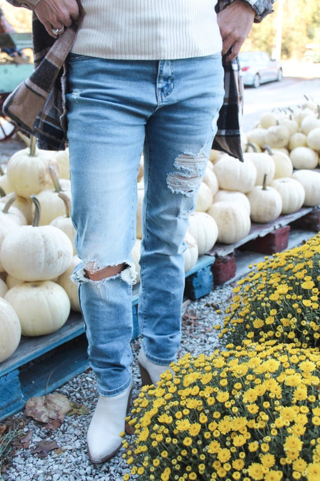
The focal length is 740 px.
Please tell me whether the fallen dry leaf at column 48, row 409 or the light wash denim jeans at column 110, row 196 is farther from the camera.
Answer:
the fallen dry leaf
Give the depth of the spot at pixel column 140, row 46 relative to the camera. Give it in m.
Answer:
1.795 metres
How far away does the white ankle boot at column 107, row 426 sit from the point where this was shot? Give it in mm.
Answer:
2084 millimetres
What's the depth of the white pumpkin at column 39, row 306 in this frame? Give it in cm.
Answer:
236.3 centimetres
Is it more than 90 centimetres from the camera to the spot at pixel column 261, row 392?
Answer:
yes
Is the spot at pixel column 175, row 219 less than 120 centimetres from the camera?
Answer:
no
